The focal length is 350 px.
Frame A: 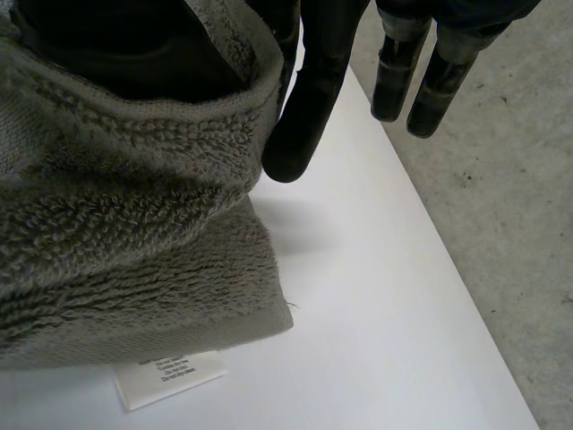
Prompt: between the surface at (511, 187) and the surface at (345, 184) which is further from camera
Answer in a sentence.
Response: Ranking the surface at (511, 187) and the surface at (345, 184) by depth, the farther comes out as the surface at (511, 187).

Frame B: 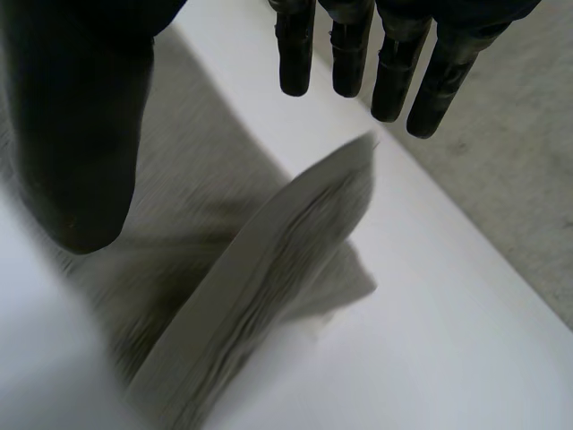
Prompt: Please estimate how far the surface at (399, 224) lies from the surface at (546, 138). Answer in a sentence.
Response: As the crow flies, the surface at (399, 224) to the surface at (546, 138) is 28.5 centimetres.

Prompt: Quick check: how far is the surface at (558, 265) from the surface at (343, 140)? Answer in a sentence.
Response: The actual distance between the surface at (558, 265) and the surface at (343, 140) is close to 40.0 centimetres.

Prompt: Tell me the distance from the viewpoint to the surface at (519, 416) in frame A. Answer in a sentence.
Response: From the look of it, the surface at (519, 416) in frame A is 44.5 centimetres from the camera.

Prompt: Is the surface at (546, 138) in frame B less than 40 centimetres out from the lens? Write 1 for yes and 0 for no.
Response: 0

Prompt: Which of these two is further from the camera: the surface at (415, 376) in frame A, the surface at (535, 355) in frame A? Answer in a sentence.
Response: Looking at the surface at (415, 376) in frame A and the surface at (535, 355) in frame A, the one further back is the surface at (535, 355) in frame A.

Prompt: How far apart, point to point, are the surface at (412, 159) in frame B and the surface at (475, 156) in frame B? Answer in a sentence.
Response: Between the surface at (412, 159) in frame B and the surface at (475, 156) in frame B, the distance is 10.6 centimetres.

